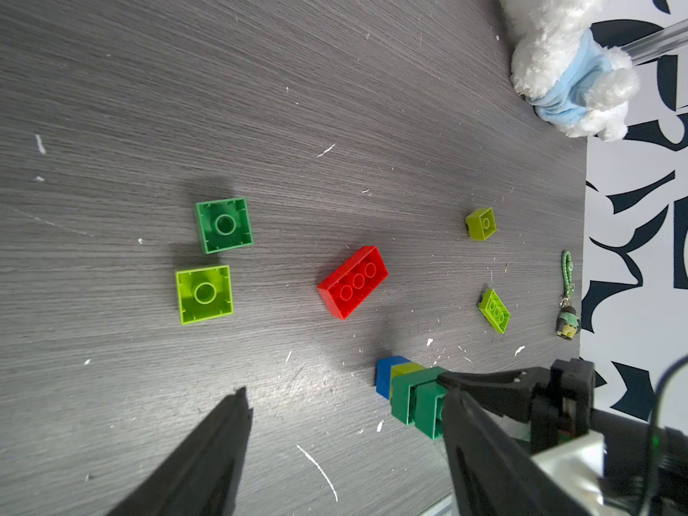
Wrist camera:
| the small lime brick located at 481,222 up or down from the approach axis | Down |
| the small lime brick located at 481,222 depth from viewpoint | 37.1 cm |
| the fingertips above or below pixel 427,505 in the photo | Above |
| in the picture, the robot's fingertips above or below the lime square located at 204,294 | Below |
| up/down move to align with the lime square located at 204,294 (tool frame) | 2.5 cm down |
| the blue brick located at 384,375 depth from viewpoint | 28.7 cm |
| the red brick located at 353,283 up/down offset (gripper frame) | 5.3 cm down |
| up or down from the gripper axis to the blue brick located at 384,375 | Down |
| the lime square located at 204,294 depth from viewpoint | 19.3 cm |
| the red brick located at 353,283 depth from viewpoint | 25.6 cm |
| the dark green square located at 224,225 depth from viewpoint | 20.1 cm |
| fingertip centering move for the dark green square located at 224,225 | 8.1 cm to the left, 1.1 cm up |
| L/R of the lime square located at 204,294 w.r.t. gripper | Left |
